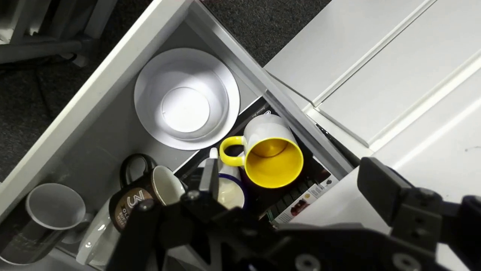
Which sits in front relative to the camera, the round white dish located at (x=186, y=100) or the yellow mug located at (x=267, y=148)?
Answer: That would be the round white dish.
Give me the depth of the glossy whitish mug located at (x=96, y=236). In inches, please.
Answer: It's 15.8 inches away.
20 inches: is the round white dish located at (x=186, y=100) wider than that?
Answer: No.
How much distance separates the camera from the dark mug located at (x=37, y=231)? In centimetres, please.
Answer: About 38.1 centimetres.
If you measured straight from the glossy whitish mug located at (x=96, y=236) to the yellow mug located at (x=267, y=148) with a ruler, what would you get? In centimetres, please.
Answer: Close to 30.6 centimetres.
